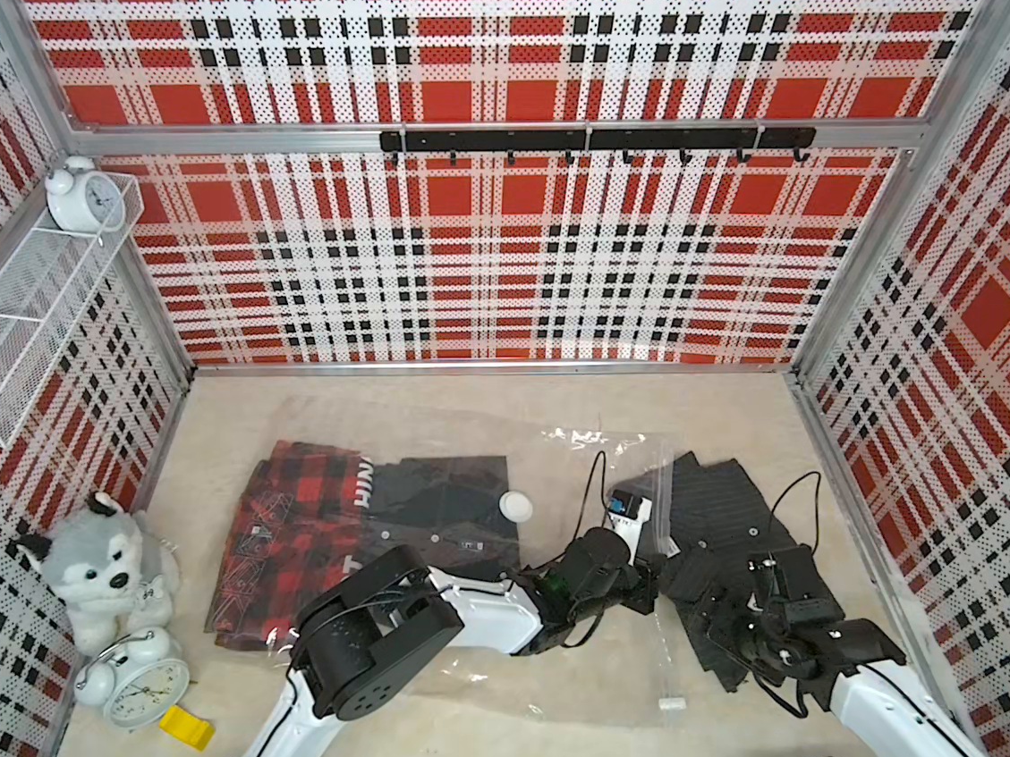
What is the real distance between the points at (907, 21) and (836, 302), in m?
0.438
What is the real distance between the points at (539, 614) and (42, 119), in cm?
90.6
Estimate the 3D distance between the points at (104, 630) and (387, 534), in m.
0.396
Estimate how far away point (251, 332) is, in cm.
122.4
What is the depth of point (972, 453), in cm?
87.2
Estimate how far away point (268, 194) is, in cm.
100.5
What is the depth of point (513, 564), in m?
0.961
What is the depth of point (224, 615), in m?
0.889
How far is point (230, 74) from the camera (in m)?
0.864
